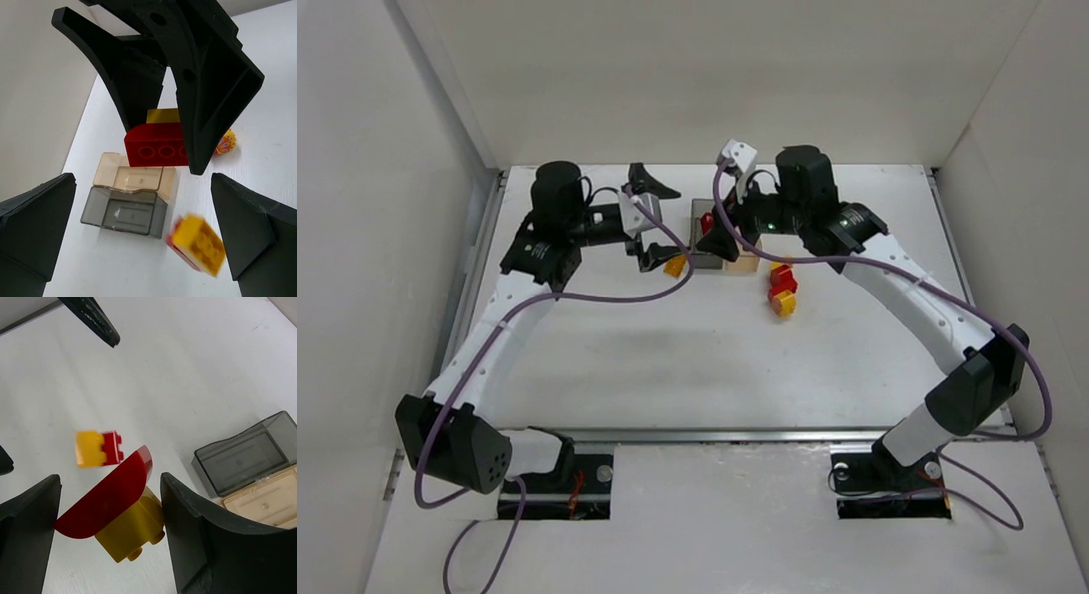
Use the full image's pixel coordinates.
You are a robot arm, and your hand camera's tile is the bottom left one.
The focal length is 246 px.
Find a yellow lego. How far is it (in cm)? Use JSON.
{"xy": [130, 532], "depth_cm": 12.5}
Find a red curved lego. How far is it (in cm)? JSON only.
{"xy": [106, 498], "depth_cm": 12.5}
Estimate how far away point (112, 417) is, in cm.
48.4
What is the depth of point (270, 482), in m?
0.408
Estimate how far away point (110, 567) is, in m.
0.402
